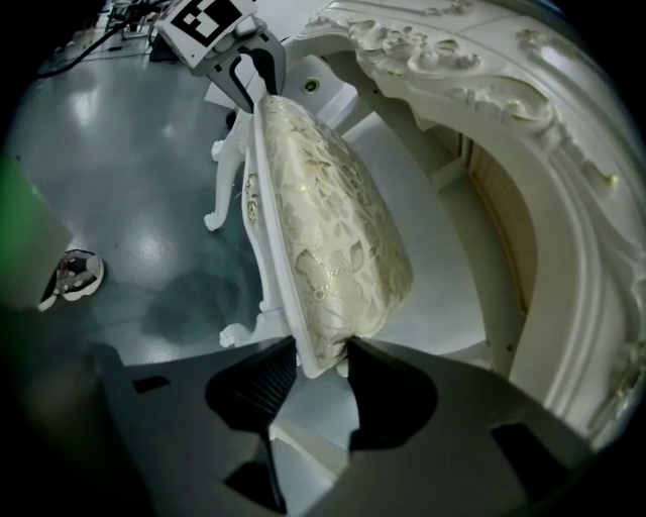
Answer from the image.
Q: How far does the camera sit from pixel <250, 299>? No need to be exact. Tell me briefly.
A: The camera is 44 centimeters from pixel <250, 299>.
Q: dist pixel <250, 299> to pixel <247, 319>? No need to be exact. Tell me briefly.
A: Around 6 centimeters, point to point.
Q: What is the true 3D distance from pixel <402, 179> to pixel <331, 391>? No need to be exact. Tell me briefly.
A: Just about 80 centimeters.
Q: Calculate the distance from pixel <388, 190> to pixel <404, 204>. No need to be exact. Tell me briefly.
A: It comes to 8 centimeters.
